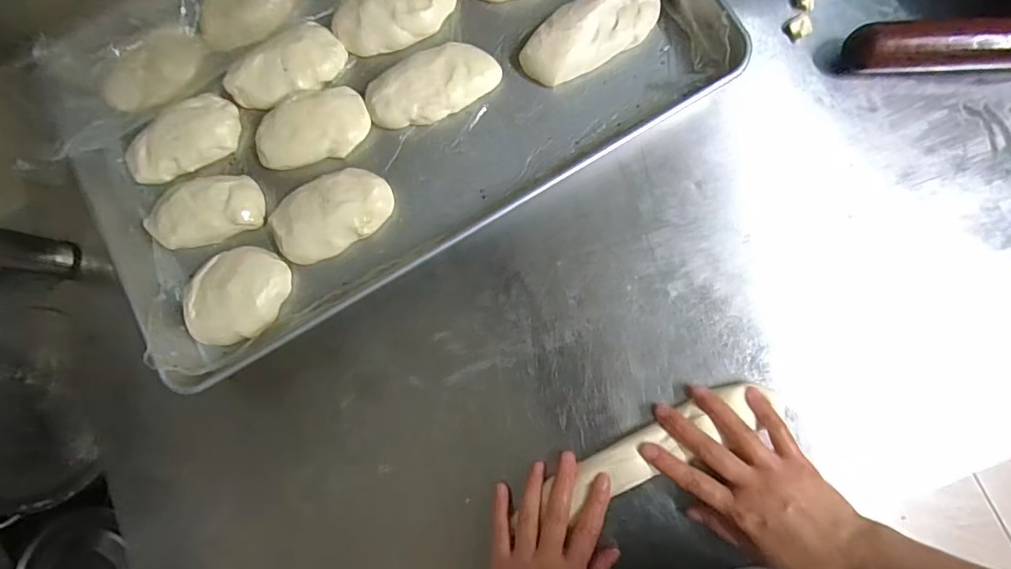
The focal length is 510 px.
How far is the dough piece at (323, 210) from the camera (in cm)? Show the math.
Edge pixels: (275, 242), (389, 184)
Actual size ~ 12.4 cm
Size in the image = sqrt((389 - 275)**2 + (242 - 184)**2) = 128 px
Distance from the camera = focal length * actual size / size in the image = 510 * 12.4 / 128 = 49.4 cm
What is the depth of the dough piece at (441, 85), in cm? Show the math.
Edge pixels: (370, 117), (495, 59)
Actual size ~ 13.5 cm
Size in the image = sqrt((495 - 370)**2 + (117 - 59)**2) = 138 px
Distance from the camera = focal length * actual size / size in the image = 510 * 13.5 / 138 = 49.9 cm
